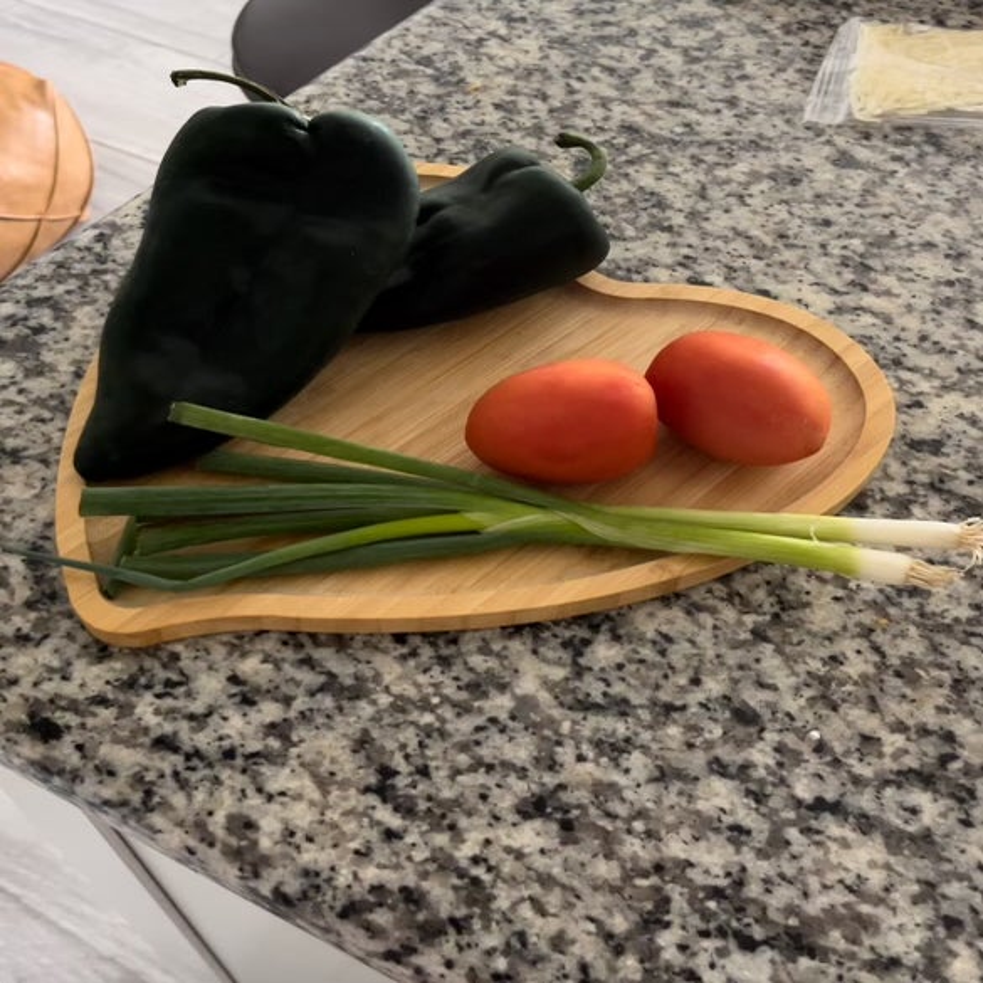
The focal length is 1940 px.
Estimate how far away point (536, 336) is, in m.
0.717
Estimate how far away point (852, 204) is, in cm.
78.7
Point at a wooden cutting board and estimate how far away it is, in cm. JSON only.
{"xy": [432, 427], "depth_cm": 67.9}
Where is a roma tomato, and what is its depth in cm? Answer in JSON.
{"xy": [567, 422], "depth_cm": 63.4}
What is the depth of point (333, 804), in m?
0.578
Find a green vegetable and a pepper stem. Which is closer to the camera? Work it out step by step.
Green vegetable: at (449, 518), depth ~ 62.9 cm
Pepper stem: at (231, 79), depth ~ 70.7 cm
Comparison: 62.9 < 70.7
Closer: green vegetable
